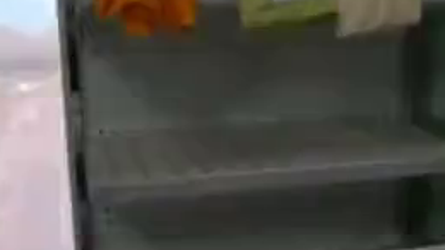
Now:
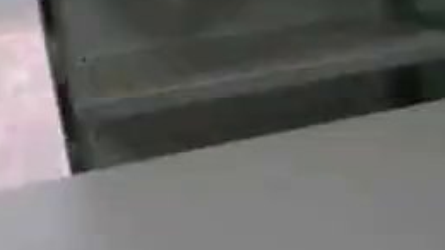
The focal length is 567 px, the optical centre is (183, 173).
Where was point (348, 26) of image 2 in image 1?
[365, 126]
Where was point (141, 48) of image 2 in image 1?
[159, 126]
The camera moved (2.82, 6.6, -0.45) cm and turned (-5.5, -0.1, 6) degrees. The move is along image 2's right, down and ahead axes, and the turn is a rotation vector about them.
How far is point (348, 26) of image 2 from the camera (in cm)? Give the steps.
Same point in image 1: (365, 126)
Lens distortion: small
With the camera's turn undone = (365, 126) rotated by (5.5, 0.1, -6) degrees = (360, 51)
Shift in y = 51 - 26 = 25 px
Pixels from centre = 51 - 173 = -122 px
Depth = (focal length · move down - pixels from centre · move ahead) / shift = (567 · 6.6 - (-122) · (-0.45)) / 25 = (3742.2 - 54.9) / 25 = 3687.3 / 25 = 147.5 cm
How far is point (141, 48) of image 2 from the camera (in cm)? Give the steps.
Same point in image 1: (159, 126)
Lens distortion: small
With the camera's turn undone = (159, 126) rotated by (5.5, 0.1, -6) degrees = (152, 73)
Shift in y = 73 - 48 = 25 px
Pixels from centre = 73 - 173 = -100 px
Depth = (focal length · move down - pixels from centre · move ahead) / shift = (567 · 6.6 - (-100) · (-0.45)) / 25 = (3742.2 - 45) / 25 = 3697.2 / 25 = 147.9 cm
